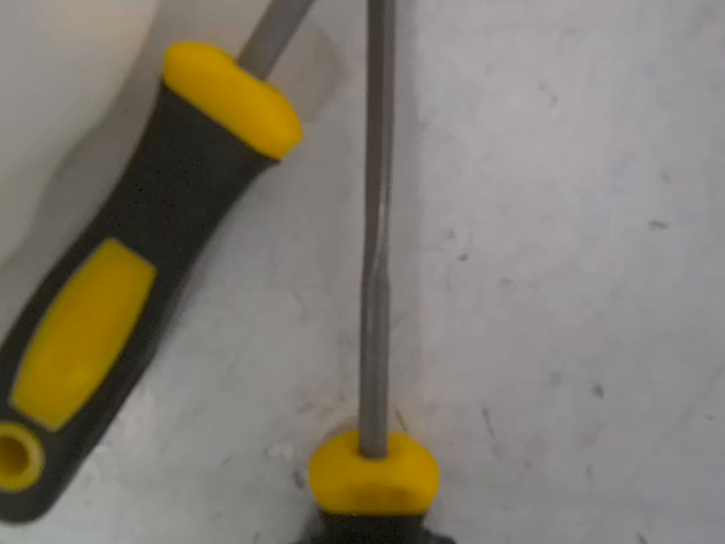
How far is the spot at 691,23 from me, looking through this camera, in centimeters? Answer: around 7.9 cm
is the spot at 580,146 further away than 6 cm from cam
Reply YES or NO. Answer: YES
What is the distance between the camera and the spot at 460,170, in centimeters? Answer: around 8.4 cm
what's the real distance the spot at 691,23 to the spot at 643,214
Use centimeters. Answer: around 2.4 cm
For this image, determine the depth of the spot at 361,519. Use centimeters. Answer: around 9.0 cm
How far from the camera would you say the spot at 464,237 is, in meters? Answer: around 0.087 m
